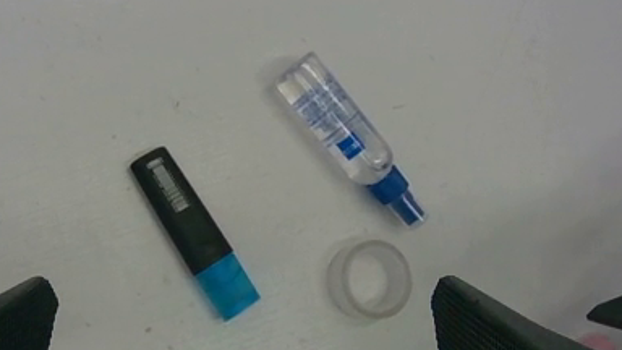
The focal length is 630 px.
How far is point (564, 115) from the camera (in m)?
0.507
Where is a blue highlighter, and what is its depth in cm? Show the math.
Location: (183, 216)
Opposite edges: (146, 155), (242, 311)
Apparent size = sqrt((242 - 146)^2 + (311 - 155)^2) = 183 px
Physical size ≈ 10.4 cm
Distance = focal length * physical size / apparent size = 630 * 10.4 / 183 = 35.8 cm
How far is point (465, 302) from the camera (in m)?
0.130
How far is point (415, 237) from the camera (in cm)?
43.2
